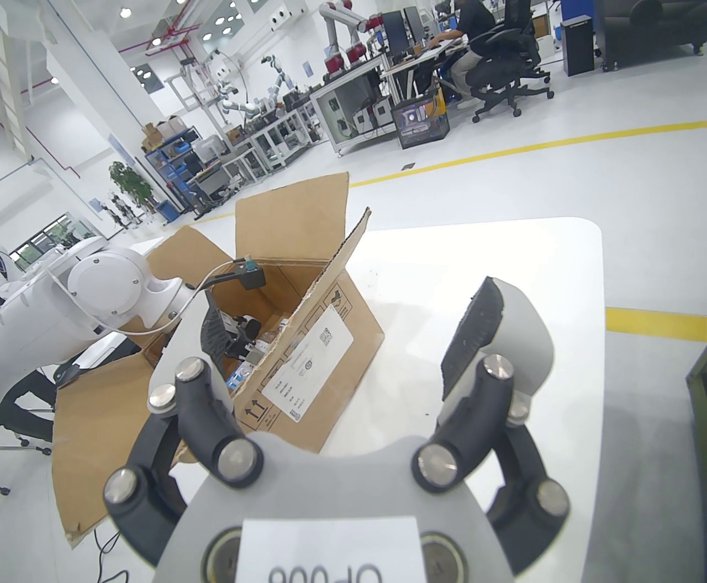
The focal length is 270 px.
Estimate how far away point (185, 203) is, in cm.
512.9
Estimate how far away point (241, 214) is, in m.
0.53
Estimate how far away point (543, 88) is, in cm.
220.8
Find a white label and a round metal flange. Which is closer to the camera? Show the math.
White label: pixel (293, 387), depth ~ 30.3 cm
Round metal flange: pixel (445, 563), depth ~ 4.3 cm
Compare the depths: 4.3 < 30.3
Answer: round metal flange
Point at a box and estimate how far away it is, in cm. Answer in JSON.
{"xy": [290, 229], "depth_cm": 43.0}
